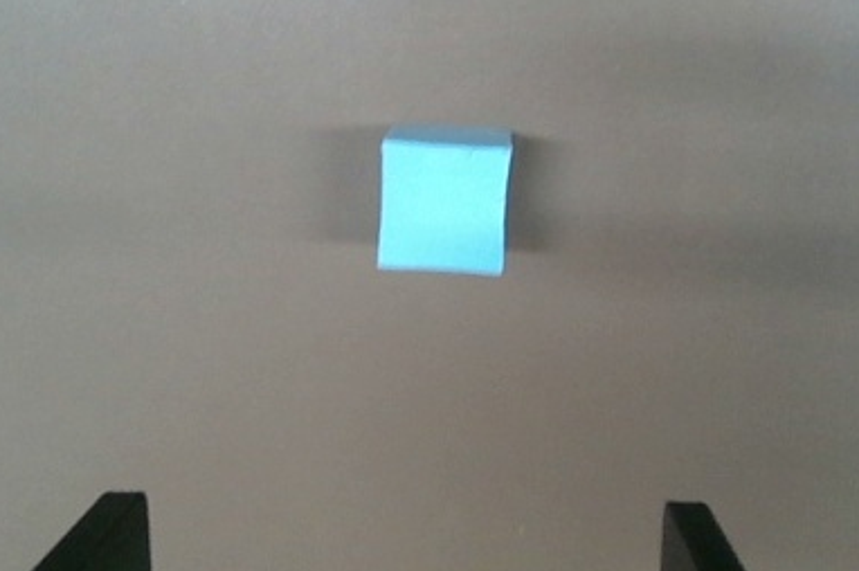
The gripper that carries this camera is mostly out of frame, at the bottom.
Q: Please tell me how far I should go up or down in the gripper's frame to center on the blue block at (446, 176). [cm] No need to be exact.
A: up 6 centimeters
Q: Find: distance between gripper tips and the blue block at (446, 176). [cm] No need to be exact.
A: 24 centimeters
